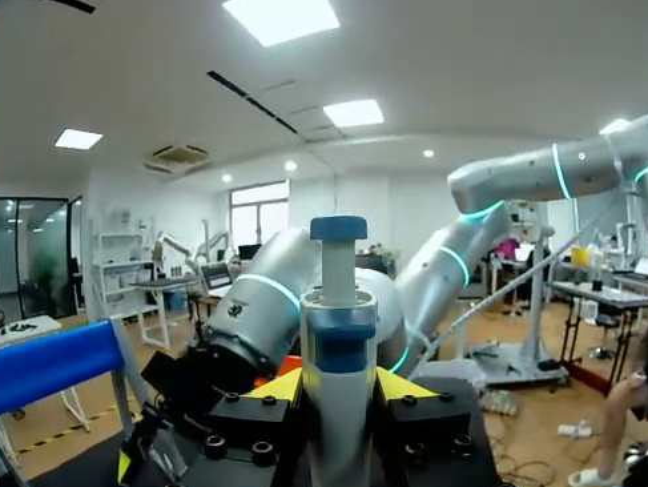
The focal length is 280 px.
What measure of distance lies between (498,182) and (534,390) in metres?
2.018

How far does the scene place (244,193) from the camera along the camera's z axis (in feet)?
20.426

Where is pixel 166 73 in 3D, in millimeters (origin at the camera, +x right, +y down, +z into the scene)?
(-1343, -1468, 1813)

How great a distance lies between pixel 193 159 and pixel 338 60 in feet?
10.022

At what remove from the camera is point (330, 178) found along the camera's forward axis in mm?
5560

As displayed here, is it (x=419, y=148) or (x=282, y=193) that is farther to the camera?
(x=282, y=193)

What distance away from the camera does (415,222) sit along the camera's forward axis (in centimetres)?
506.2

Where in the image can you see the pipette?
(338, 423)

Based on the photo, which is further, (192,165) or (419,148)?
(192,165)

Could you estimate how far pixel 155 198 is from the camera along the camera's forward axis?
15.226 feet

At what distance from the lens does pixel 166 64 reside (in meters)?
1.681

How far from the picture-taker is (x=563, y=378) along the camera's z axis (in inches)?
54.40

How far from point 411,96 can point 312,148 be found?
5.780 ft

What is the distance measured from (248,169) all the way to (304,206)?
4.665 feet

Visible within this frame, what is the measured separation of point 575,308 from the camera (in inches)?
119.86

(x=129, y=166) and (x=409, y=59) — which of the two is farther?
(x=129, y=166)

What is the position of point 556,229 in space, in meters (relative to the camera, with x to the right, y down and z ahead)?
(4.561, -0.382, 4.179)

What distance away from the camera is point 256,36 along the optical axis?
1553 millimetres
